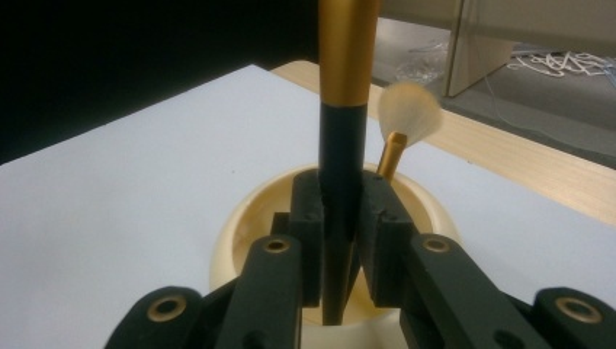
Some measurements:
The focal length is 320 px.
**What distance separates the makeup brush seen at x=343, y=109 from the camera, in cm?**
Its depth is about 6.8 cm.

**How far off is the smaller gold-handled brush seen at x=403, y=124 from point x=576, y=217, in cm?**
It comes to 19.3 cm.

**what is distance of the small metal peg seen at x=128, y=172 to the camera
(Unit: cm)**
This image doesn't seem to have a small metal peg in it.

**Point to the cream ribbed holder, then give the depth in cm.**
x=240, y=226, 13.4 cm

